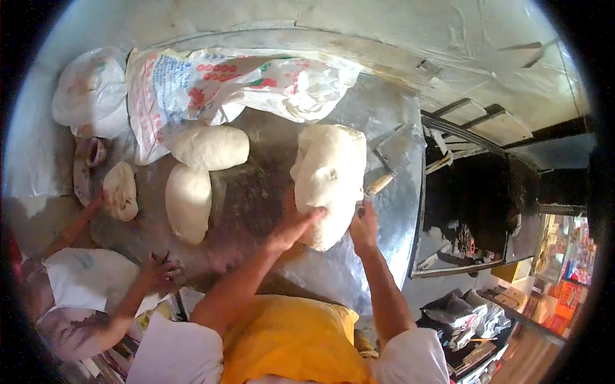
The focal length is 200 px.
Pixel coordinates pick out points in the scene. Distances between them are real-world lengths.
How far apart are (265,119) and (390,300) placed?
0.583 meters

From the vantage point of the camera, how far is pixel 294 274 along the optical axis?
0.538 metres

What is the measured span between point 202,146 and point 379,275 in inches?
20.48

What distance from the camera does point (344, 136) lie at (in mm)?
433

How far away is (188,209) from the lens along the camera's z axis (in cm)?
44.9

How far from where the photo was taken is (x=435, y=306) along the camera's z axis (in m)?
1.214

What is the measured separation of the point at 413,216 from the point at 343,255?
0.251 meters

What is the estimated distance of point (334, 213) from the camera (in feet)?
1.331

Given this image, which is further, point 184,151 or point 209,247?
point 209,247

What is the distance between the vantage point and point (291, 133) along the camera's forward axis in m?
0.566

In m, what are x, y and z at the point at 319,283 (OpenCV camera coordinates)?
(0.050, 0.259, 0.535)

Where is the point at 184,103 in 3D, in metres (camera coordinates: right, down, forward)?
(-0.389, -0.300, 0.511)

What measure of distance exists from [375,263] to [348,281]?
0.181 metres

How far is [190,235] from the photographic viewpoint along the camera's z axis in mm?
468

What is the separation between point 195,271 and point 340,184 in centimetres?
49.4

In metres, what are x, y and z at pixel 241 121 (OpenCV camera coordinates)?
(-0.182, -0.219, 0.541)

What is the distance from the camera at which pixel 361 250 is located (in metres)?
0.425

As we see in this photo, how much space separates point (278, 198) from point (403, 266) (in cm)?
44.8

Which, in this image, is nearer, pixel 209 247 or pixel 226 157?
pixel 226 157

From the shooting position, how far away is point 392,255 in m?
0.545
